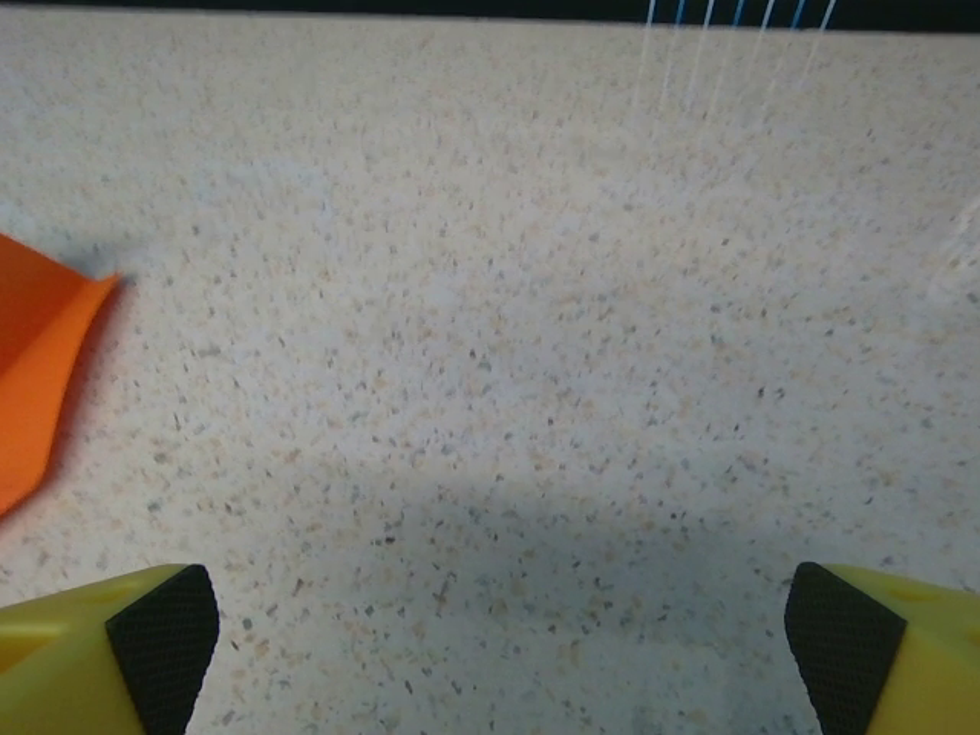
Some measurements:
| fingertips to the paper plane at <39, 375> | 20.1 cm |
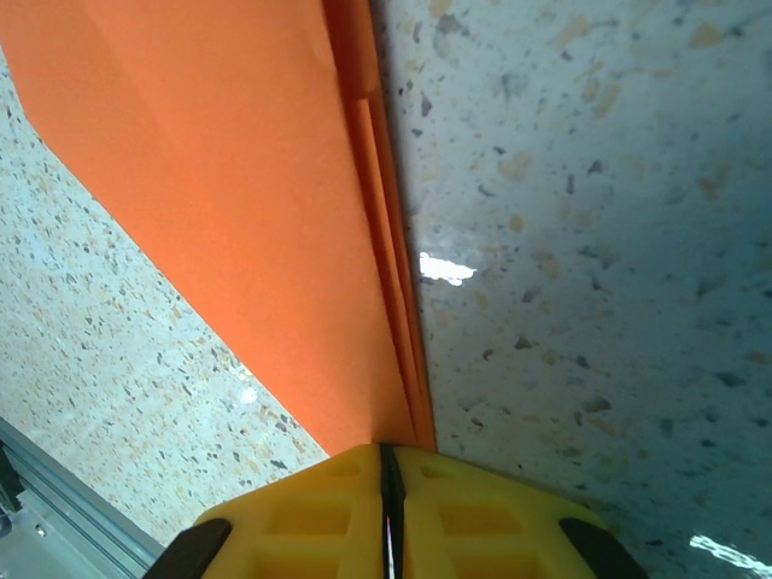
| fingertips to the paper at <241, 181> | 6.1 cm |
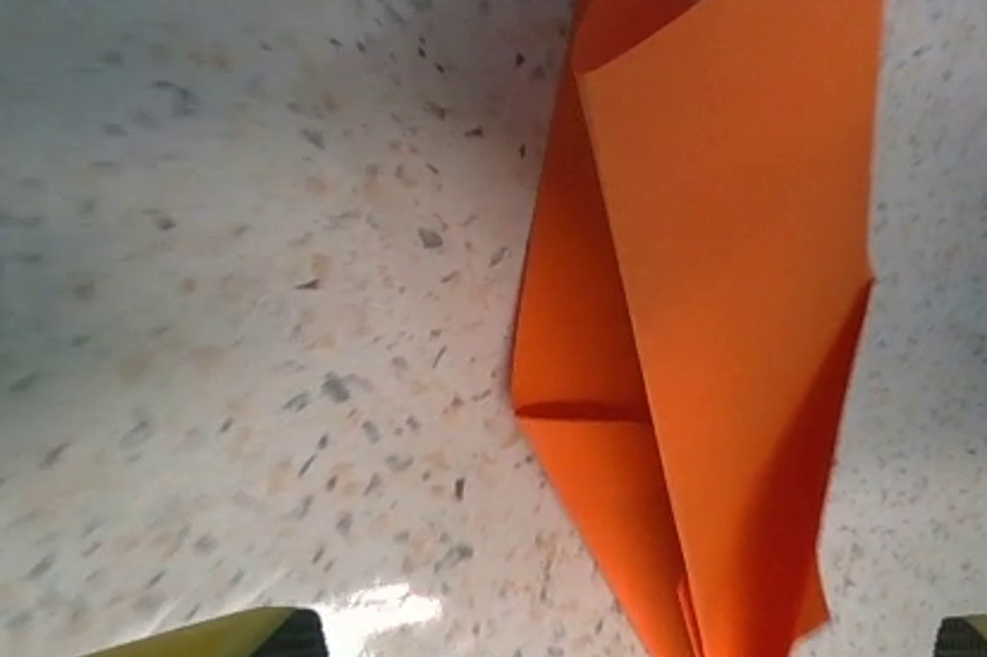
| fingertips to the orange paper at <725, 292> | 6.5 cm |
